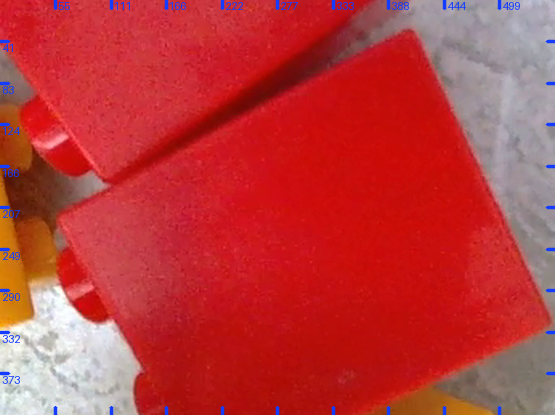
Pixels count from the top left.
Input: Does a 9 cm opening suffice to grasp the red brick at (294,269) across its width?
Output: yes
